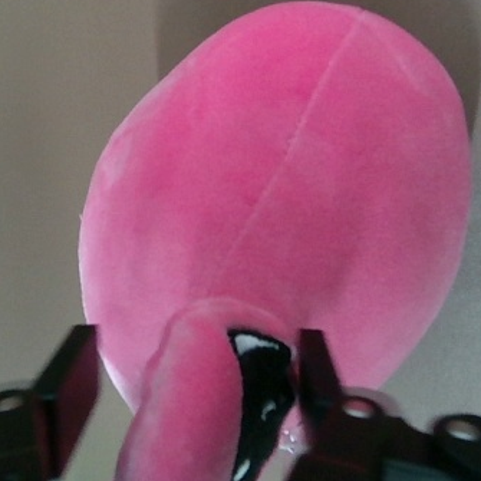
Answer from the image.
Seen from the gripper's frame, the fingertips reach the pink toy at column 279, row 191 by moving 23 mm right, 57 mm up and 7 mm back.
